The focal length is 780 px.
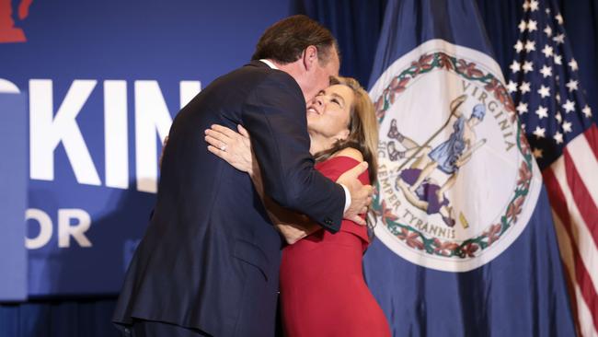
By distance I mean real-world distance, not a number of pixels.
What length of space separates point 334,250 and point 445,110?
1.63 metres

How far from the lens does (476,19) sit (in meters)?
4.07

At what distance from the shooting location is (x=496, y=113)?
399 cm

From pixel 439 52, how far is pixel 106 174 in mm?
1817

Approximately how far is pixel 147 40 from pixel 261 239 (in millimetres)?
2244

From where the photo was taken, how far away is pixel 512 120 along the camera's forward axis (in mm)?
3979

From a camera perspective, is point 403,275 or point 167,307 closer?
point 167,307

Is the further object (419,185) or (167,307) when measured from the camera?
(419,185)

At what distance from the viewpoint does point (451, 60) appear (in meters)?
4.03

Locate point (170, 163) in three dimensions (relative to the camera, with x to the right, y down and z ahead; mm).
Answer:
(-357, -14, 2162)

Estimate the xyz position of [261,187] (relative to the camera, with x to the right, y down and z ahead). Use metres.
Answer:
(-0.10, 0.05, 2.12)

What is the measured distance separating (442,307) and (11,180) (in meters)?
2.55

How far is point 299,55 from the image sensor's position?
239cm

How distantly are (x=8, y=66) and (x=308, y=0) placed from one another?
1.60 meters

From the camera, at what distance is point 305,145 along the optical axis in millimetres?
2061

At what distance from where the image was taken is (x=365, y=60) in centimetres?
431

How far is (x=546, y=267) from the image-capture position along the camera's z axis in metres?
3.94

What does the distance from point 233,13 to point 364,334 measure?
230 centimetres

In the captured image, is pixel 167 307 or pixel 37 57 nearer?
pixel 167 307

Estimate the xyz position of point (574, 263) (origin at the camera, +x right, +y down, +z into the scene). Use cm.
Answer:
(147, 51, 414)

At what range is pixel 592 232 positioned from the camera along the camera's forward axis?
412cm
